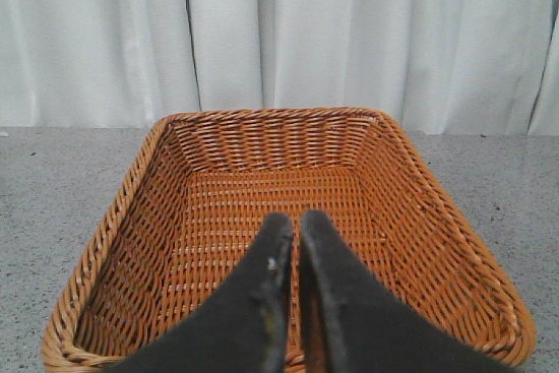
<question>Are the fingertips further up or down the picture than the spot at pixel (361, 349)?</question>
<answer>up</answer>
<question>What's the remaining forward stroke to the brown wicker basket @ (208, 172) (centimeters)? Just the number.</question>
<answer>37</answer>
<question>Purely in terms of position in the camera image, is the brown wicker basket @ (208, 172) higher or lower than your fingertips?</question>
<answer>higher</answer>
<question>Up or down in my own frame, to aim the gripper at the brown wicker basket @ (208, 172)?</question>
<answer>down</answer>
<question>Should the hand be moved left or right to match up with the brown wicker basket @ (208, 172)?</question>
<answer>left</answer>
